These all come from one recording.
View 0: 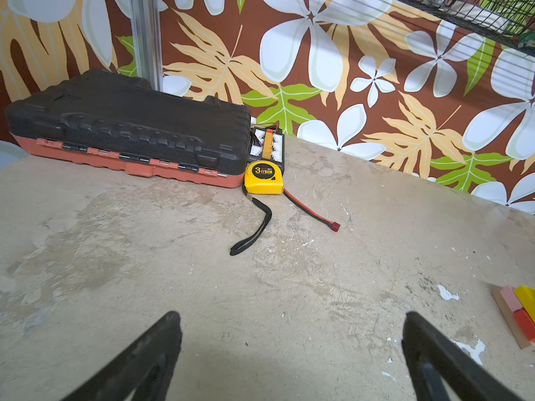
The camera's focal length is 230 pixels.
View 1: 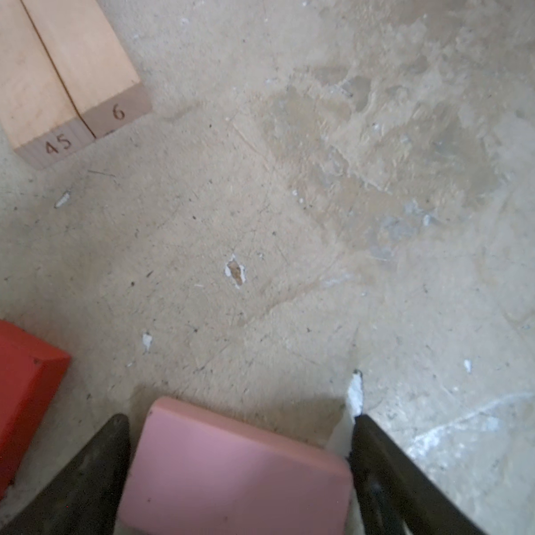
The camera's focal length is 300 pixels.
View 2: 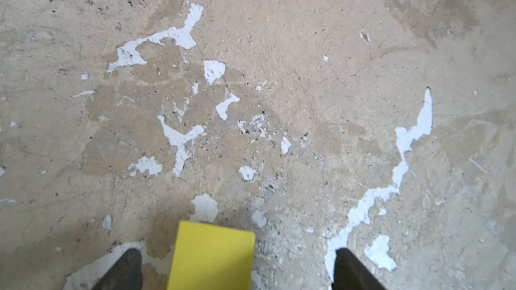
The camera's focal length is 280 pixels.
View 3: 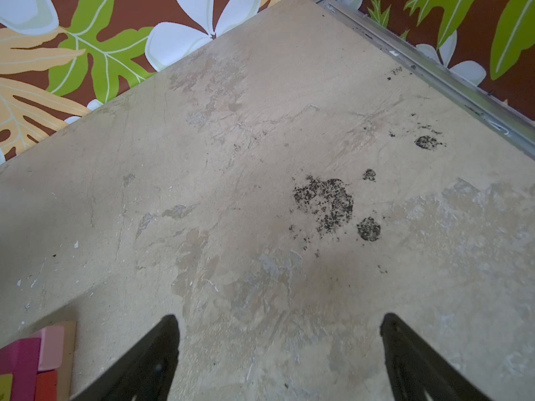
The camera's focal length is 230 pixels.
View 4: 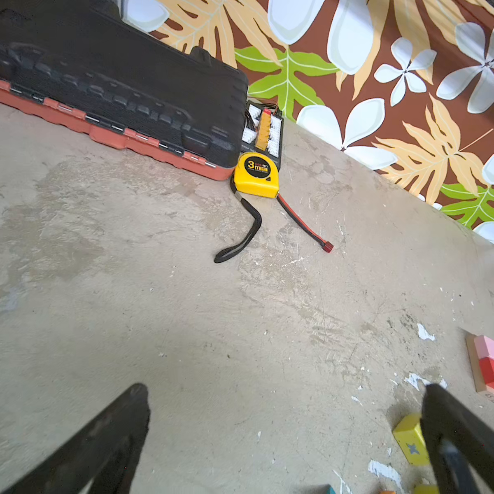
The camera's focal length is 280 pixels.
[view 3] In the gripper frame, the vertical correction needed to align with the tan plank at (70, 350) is 11.3 cm down.
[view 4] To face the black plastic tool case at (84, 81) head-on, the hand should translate 18.2 cm to the left and 9.9 cm up.
